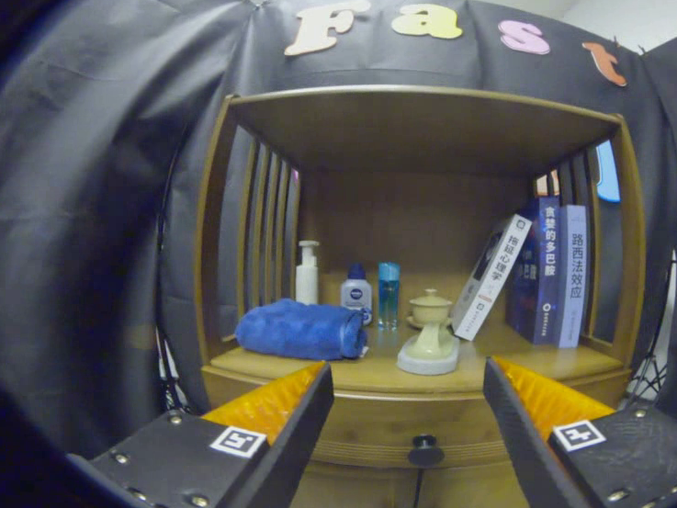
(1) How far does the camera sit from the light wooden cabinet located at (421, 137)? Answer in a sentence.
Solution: It's 422 millimeters away.
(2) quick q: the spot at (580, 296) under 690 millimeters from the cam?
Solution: Yes
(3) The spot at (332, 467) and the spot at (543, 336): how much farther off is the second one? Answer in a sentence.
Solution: The spot at (543, 336) is 95 millimeters farther back.
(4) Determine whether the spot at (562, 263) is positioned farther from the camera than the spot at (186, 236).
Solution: No
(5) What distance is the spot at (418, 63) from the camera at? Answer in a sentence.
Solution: I'd estimate 677 millimeters.
